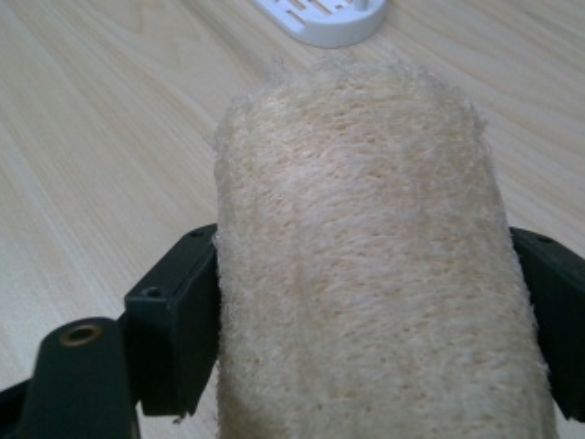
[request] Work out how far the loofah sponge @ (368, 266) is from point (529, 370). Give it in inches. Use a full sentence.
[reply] The distance from the loofah sponge @ (368, 266) to point (529, 370) is 1.2 in.
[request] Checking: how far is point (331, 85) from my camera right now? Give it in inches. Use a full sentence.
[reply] Measured from the camera, point (331, 85) is 2.9 in away.
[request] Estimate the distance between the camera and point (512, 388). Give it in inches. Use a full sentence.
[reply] From the viewpoint of this photo, point (512, 388) is 2.3 in away.
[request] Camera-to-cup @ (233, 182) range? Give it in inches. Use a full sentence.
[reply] I don't see any cup in this image.
